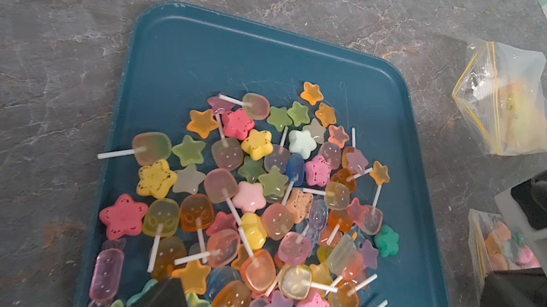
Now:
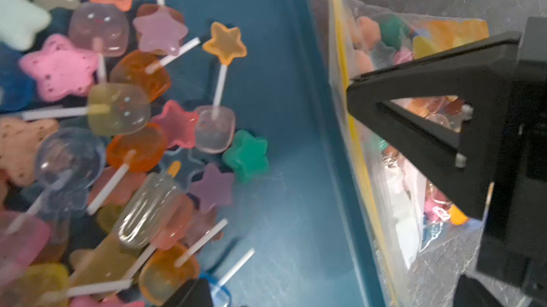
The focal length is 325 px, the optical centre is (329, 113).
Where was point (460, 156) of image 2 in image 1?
moved
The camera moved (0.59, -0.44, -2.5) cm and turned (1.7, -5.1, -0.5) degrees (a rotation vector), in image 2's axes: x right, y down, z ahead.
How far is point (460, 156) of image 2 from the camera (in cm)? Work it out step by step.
Match in image 1: it moved, so can't triangulate
Depth by eye ≈ 13.3 cm
